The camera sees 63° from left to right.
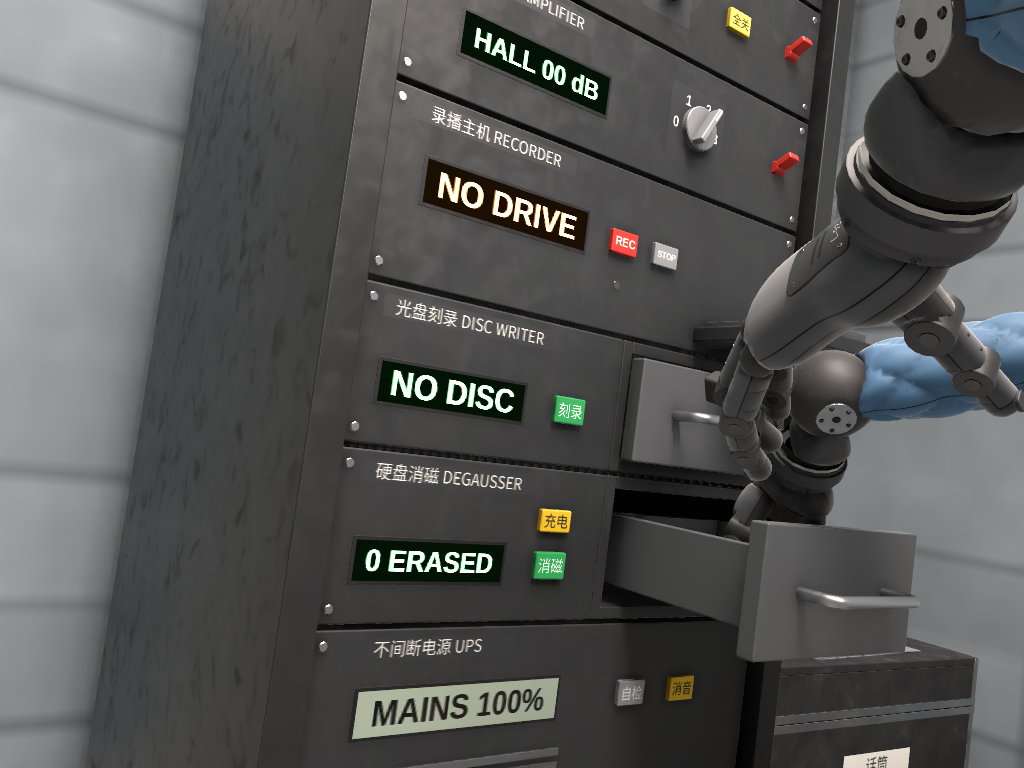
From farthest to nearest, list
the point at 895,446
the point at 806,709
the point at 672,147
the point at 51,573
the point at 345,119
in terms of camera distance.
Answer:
the point at 895,446 > the point at 806,709 > the point at 51,573 > the point at 672,147 > the point at 345,119

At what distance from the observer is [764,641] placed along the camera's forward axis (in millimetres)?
657

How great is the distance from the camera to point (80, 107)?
40.38 inches

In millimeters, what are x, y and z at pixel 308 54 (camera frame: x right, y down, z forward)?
(-175, -284, 726)

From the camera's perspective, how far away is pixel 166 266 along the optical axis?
1059 mm

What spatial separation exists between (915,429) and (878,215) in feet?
4.995

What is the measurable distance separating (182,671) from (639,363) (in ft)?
1.660

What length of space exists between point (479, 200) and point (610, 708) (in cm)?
49.1

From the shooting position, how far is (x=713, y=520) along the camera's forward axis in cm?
92.8

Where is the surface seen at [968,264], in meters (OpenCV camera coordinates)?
(0.888, -0.233, 1.641)

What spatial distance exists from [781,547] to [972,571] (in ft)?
3.649

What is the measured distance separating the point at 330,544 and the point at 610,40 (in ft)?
1.705

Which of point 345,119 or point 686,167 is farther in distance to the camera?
point 686,167

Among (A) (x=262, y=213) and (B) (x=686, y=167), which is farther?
(B) (x=686, y=167)

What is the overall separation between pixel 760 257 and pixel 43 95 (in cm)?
85.7

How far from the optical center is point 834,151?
0.956 m

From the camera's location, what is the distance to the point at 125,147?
1.056m

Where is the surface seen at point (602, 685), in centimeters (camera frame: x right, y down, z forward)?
(8.6, 28.7, 80.2)

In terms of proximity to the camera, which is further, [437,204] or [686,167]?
[686,167]

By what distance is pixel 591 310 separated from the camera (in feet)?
2.566

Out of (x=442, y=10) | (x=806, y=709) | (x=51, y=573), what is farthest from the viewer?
(x=806, y=709)

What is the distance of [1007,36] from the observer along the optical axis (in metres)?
0.244

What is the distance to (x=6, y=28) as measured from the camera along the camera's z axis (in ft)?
3.214
